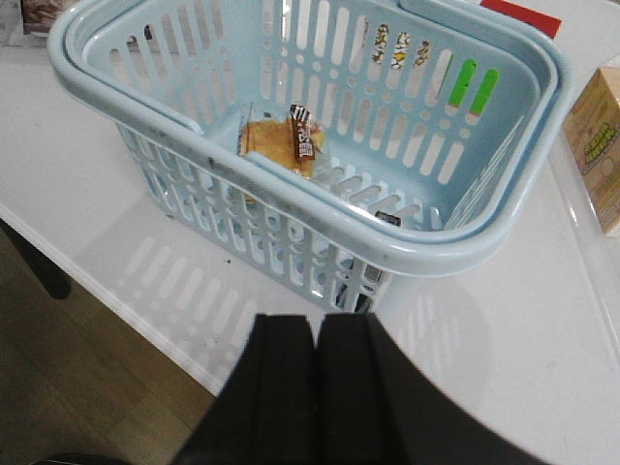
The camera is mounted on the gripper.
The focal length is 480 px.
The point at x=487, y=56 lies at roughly 0.36 metres from the camera.
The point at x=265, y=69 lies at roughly 0.50 metres from the camera.
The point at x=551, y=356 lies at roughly 0.41 metres from the camera.
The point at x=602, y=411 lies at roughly 0.38 metres from the camera.
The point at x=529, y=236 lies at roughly 0.47 metres from the camera.
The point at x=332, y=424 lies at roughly 0.08 metres from the camera.
